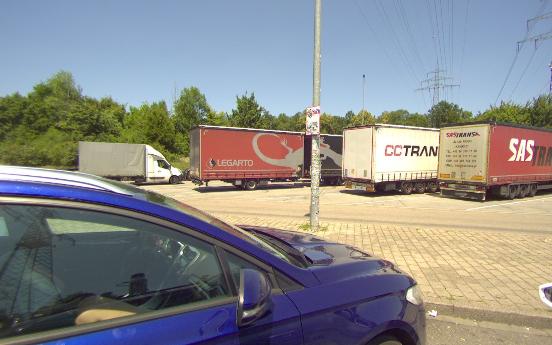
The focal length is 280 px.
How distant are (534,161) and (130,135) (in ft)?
130

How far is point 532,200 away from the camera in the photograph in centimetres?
1453

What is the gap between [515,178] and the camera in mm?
16187

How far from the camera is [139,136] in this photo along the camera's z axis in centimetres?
3764

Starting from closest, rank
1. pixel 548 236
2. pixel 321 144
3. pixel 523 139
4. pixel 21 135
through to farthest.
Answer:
pixel 548 236, pixel 523 139, pixel 321 144, pixel 21 135

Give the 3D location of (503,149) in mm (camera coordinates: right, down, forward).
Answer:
(12045, -1285, 15142)

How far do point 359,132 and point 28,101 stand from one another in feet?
155

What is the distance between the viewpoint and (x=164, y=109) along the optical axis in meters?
45.1

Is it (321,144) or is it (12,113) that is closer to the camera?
(321,144)

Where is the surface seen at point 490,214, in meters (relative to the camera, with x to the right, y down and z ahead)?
(7.65, 1.39, 10.17)

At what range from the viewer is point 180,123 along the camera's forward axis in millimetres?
40971

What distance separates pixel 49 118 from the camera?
4836 centimetres

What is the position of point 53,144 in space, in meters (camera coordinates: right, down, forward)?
(-22.40, -2.84, 28.18)

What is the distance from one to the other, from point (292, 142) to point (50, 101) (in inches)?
1489

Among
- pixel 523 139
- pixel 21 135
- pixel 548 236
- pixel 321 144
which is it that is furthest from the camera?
pixel 21 135

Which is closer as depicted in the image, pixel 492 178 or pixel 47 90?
pixel 492 178

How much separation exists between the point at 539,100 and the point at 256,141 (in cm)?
3899

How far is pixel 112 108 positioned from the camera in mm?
43236

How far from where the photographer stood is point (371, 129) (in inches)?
622

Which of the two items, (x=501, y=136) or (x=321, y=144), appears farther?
(x=321, y=144)

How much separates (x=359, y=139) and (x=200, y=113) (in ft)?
98.6

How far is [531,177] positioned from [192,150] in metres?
20.8

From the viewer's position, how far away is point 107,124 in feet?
130
